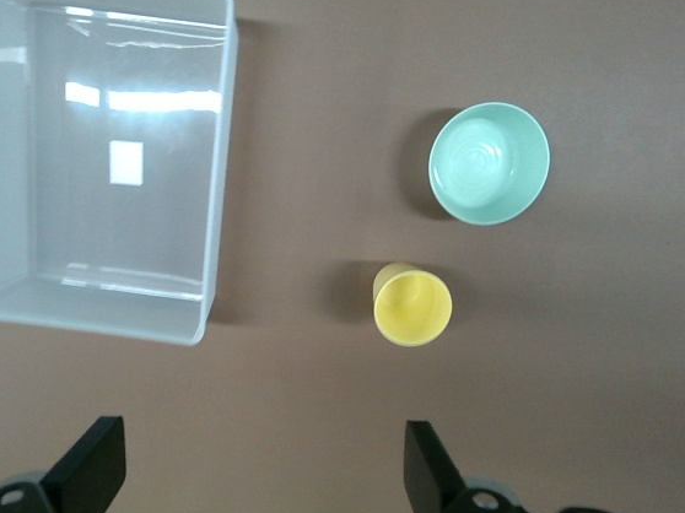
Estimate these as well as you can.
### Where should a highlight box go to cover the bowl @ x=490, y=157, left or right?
Right

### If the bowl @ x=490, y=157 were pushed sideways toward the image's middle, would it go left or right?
Left

